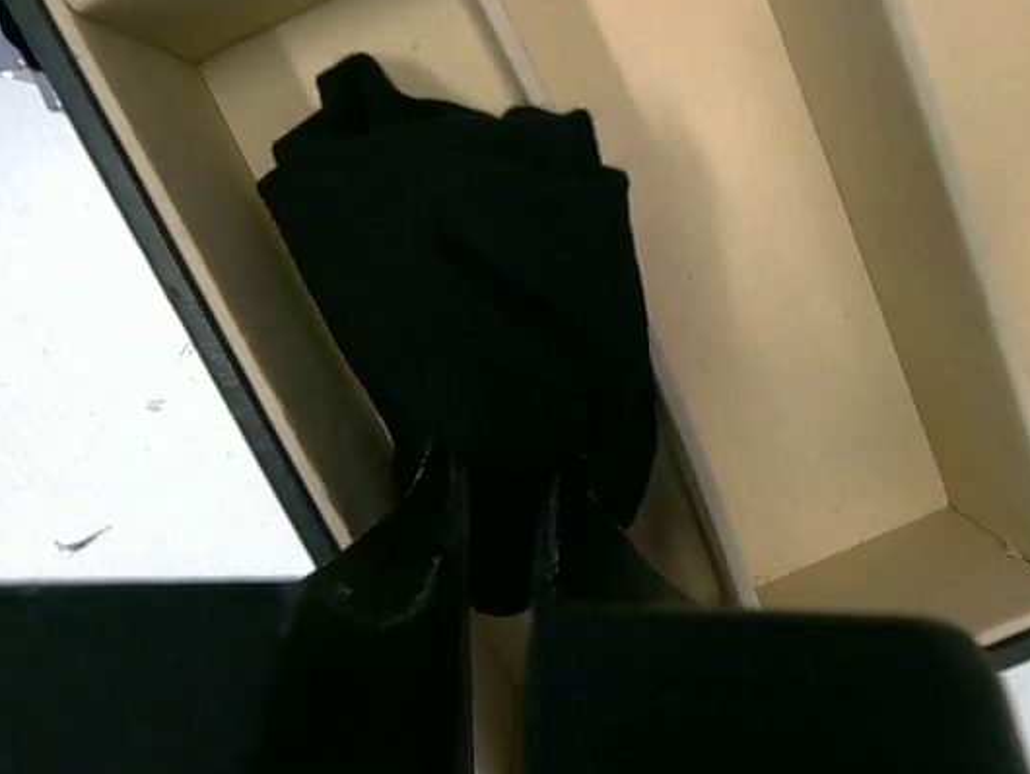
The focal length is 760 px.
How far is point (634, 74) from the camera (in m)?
0.16
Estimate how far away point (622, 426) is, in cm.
13.6
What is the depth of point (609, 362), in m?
0.13
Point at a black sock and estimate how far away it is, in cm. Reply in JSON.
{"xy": [459, 281], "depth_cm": 13.0}
